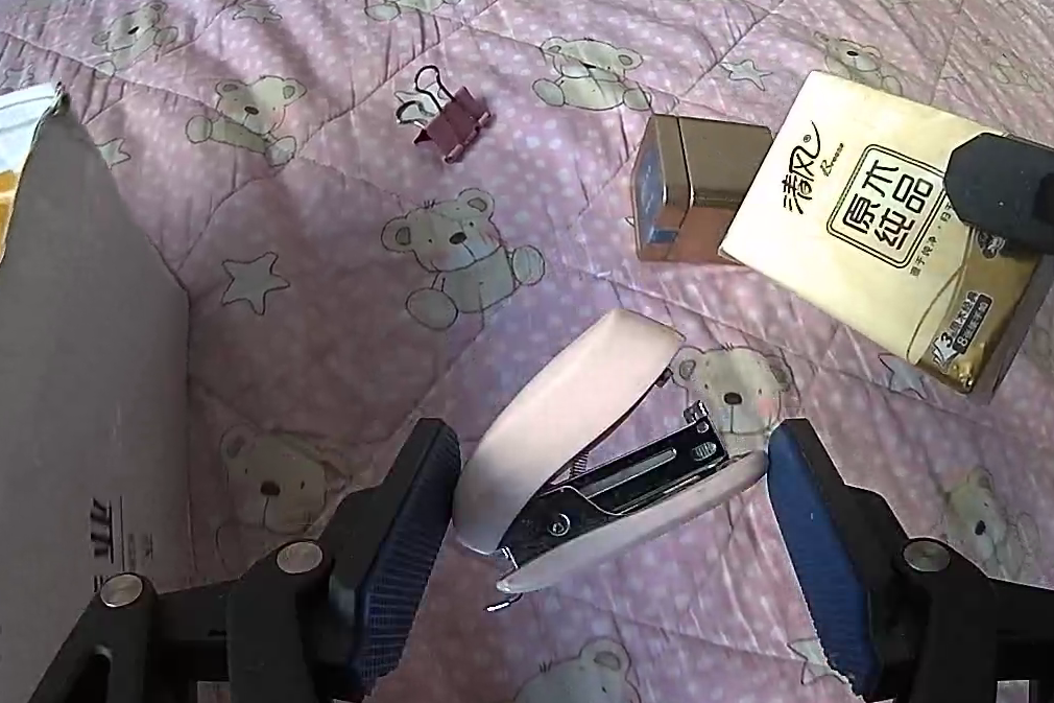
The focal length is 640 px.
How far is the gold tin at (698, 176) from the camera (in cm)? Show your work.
True size ≈ 5.9 cm
Edges: (687, 263), (706, 119)
Size in pixels = sqrt((706 - 687)^2 + (263 - 119)^2) = 145 px
Depth = focal length * true size / size in pixels = 640 * 5.9 / 145 = 26.0 cm
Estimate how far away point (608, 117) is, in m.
0.31
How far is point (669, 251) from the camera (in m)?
0.26
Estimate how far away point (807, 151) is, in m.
0.15
